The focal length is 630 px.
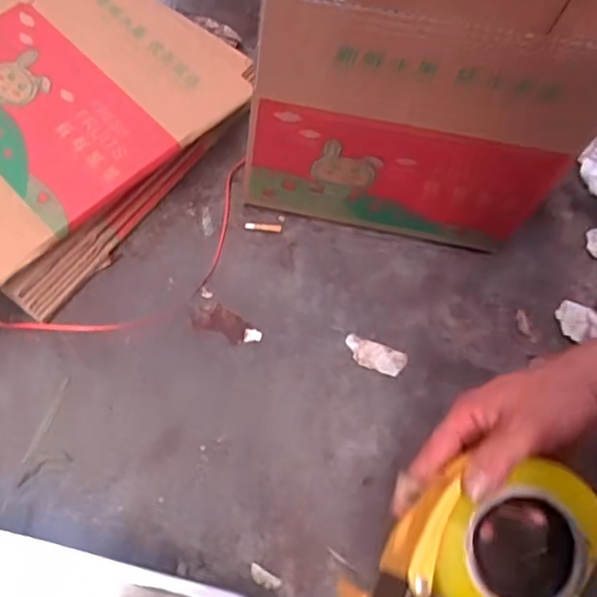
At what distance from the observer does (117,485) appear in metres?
0.621

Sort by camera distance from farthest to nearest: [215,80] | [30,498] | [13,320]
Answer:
1. [215,80]
2. [13,320]
3. [30,498]

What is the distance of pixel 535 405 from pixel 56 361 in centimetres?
46.2

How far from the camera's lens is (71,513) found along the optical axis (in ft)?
1.965

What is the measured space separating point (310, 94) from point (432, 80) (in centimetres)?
10.3

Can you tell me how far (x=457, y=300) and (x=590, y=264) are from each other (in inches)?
6.94

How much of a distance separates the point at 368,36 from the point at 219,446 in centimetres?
41.2

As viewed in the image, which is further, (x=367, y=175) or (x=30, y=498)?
(x=367, y=175)

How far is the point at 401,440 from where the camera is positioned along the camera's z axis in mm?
686

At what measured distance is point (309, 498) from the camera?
64.8 cm

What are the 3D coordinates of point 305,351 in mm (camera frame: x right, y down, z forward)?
(5, 58, 710)

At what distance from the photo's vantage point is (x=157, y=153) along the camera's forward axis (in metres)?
0.690

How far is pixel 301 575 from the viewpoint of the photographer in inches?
24.26

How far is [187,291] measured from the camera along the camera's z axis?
71.8 cm

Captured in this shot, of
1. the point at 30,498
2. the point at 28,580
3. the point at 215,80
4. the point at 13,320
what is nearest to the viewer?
the point at 28,580

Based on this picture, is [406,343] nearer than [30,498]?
No

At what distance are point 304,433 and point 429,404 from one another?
0.138m

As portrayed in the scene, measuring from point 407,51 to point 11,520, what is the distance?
0.559 metres

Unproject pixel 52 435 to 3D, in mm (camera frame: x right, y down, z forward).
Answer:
(-254, 142, 630)

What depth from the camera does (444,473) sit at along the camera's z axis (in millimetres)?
475

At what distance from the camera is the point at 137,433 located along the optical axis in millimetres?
649

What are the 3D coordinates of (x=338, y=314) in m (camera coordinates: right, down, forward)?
(0.043, 0.017, 0.732)

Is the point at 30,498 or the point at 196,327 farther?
the point at 196,327
